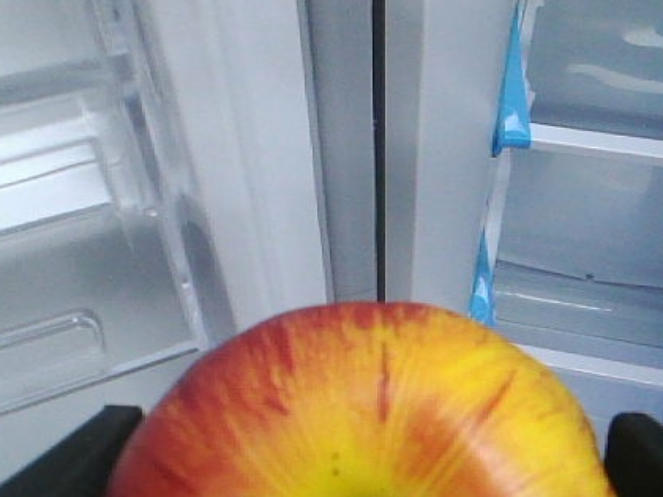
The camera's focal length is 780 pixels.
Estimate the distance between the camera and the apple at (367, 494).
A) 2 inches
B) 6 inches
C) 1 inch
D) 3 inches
D)
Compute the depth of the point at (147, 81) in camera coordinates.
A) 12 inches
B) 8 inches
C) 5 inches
B)
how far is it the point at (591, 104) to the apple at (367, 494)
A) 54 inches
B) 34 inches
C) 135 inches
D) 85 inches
B)
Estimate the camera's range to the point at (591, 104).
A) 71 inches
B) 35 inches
B)
